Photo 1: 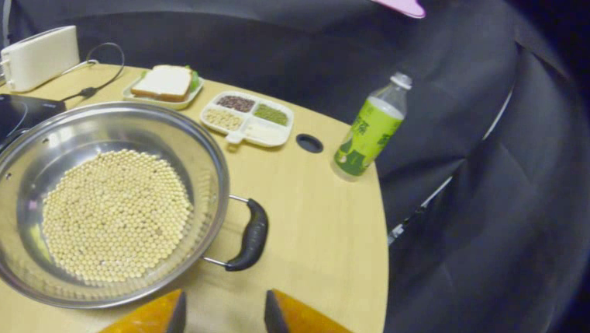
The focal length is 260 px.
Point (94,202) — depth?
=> 204 mm
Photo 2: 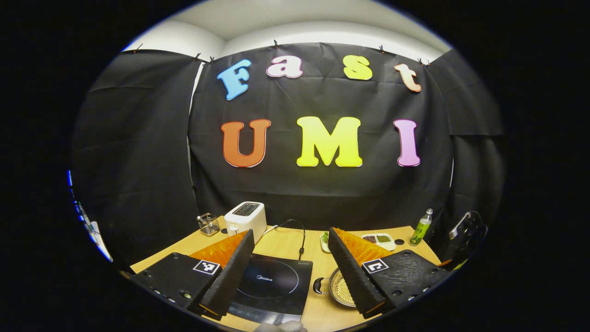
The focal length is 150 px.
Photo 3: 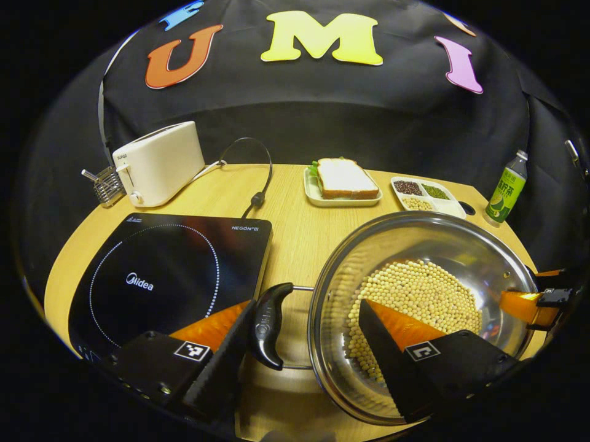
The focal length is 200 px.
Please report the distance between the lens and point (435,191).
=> 339 mm
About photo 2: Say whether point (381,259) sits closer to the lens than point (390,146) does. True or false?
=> true
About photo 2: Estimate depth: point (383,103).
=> 620 mm
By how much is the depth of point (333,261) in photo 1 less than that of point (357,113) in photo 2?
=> 372 mm
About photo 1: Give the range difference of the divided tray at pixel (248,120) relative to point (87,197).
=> 228 mm
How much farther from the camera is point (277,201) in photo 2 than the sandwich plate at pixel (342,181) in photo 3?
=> 415 mm
